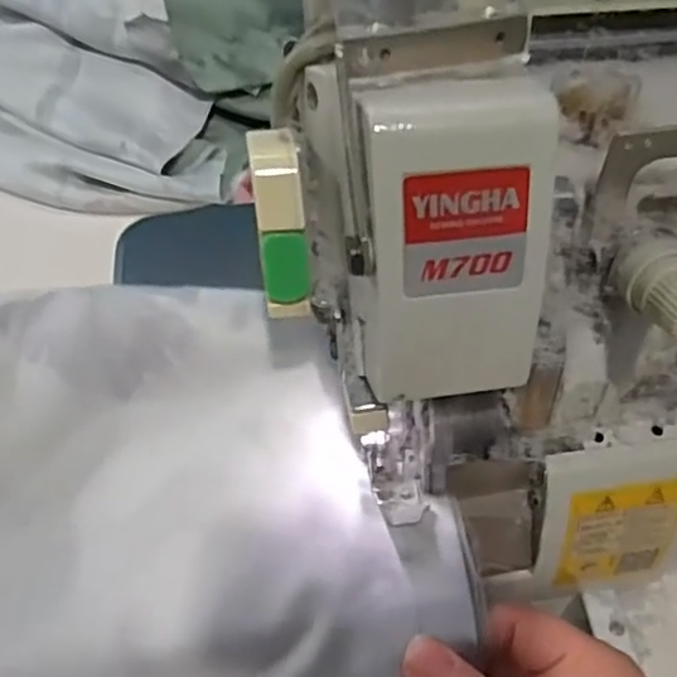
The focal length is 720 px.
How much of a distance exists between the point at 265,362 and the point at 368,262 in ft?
0.371

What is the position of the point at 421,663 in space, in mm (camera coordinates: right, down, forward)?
(29, 109, 224)

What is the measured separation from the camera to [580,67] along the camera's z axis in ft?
0.754

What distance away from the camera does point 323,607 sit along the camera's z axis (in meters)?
0.231

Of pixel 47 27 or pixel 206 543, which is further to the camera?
pixel 47 27

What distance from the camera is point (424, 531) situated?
251mm

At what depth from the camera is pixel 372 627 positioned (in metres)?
0.230

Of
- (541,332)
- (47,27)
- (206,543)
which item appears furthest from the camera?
(47,27)

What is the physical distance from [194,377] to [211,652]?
4.15 inches

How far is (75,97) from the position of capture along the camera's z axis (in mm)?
560

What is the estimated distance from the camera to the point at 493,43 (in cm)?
19.1

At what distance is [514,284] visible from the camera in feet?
0.639

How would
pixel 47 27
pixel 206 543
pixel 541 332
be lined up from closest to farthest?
pixel 541 332 → pixel 206 543 → pixel 47 27

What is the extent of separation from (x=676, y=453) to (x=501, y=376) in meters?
0.108

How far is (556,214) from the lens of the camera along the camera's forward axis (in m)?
0.207

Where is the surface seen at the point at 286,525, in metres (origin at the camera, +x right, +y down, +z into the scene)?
(-0.017, 0.069, 0.252)

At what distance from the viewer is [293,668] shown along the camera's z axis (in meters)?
0.227

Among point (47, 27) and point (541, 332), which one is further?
point (47, 27)

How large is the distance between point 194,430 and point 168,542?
0.155 feet

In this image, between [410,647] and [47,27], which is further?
[47,27]

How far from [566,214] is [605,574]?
0.178 metres

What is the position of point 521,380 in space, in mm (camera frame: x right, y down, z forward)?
(58, 15, 219)

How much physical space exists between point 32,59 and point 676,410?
51.0 centimetres
